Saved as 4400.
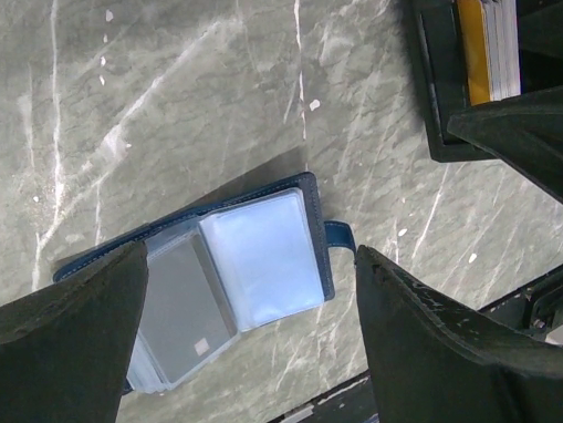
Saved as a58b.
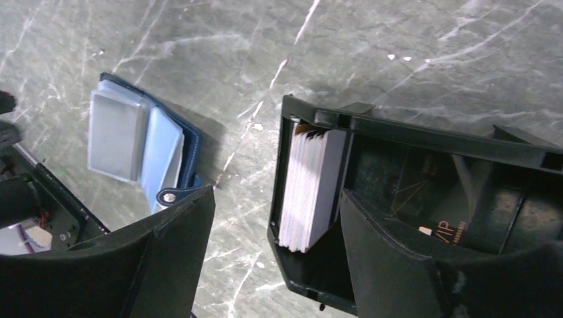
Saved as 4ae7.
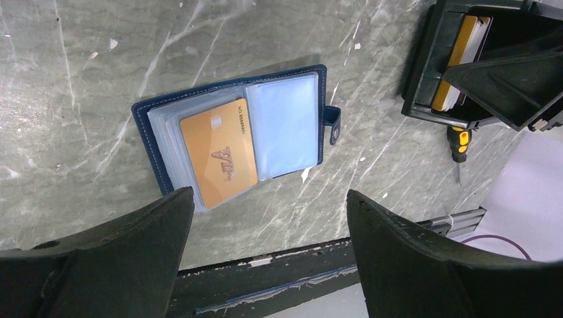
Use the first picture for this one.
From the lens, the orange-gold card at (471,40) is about 10.5 inches away.
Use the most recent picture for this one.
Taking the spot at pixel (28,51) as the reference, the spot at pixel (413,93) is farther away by 5.7 inches.
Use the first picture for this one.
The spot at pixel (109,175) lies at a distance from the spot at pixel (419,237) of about 10.0 inches.
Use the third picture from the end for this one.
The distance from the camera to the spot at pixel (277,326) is 14.0 inches.
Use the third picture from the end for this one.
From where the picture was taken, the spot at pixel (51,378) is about 3.3 inches away.
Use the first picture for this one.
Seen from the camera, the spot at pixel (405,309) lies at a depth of 3.8 inches.
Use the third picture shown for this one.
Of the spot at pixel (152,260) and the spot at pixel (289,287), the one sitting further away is the spot at pixel (289,287).
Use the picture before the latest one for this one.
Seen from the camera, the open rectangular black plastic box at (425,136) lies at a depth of 5.3 inches.
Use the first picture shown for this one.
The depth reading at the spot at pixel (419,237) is 15.6 inches.
